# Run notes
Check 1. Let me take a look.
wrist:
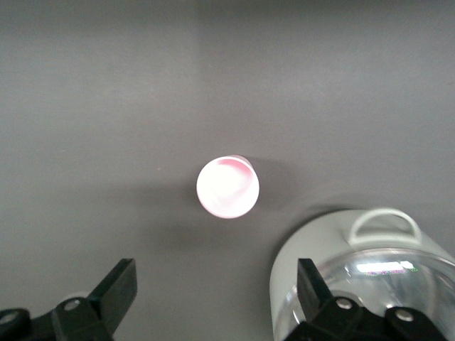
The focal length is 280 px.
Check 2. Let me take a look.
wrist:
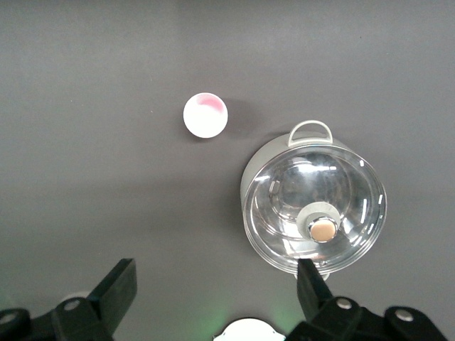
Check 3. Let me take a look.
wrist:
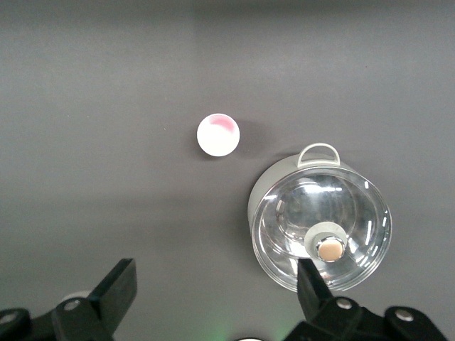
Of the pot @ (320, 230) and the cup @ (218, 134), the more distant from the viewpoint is the cup.
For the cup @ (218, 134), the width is 79 mm.
